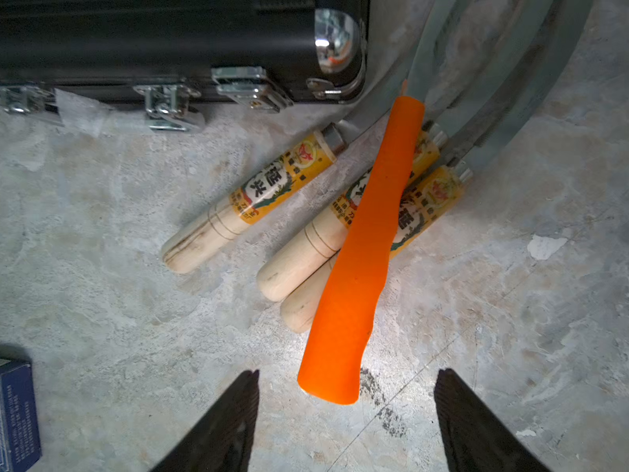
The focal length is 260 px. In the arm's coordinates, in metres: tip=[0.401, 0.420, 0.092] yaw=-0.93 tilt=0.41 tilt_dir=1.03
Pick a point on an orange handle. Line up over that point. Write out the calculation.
Orange handle: pixel (344, 320)
Where the gripper would land: (355, 334)
Gap right in the picture ~ -0.005 m
Gap up in the picture ~ 0.006 m
Picture right, in the arm's axes = (cos(yaw), sin(yaw)) = (cos(-0.93), sin(-0.93)) = (0.598, -0.802)
Picture up, in the arm's axes = (-sin(yaw), cos(yaw)) = (0.802, 0.598)
Move = gap right * picture right + gap up * picture up = -0.005 * (0.598, -0.802) + 0.006 * (0.802, 0.598) = (0.002, 0.008) m
New position = tip + move = (0.401, 0.420) + (0.002, 0.008) = (0.403, 0.428) m
Length of the move = sqrt(0.002**2 + 0.008**2) = 0.008 m
Lined up to begin with (within 0.02 m)? 0.008 < 0.02, so yes
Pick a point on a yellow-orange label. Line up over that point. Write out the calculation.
Yellow-orange label: pixel (294, 169)
Where the gripper would land: (355, 334)
Gap right in the picture ~ -0.039 m
Gap up in the picture ~ 0.079 m
Picture right, in the arm's axes = (cos(yaw), sin(yaw)) = (cos(-0.93), sin(-0.93)) = (0.598, -0.802)
Picture up, in the arm's axes = (-sin(yaw), cos(yaw)) = (0.802, 0.598)
Move = gap right * picture right + gap up * picture up = -0.039 * (0.598, -0.802) + 0.079 * (0.802, 0.598) = (0.040, 0.079) m
New position = tip + move = (0.401, 0.420) + (0.040, 0.079) = (0.441, 0.499) m
Length of the move = sqrt(0.040**2 + 0.079**2) = 0.089 m
Lined up to begin with (within 0.02 m)? 0.089 >= 0.02, so no
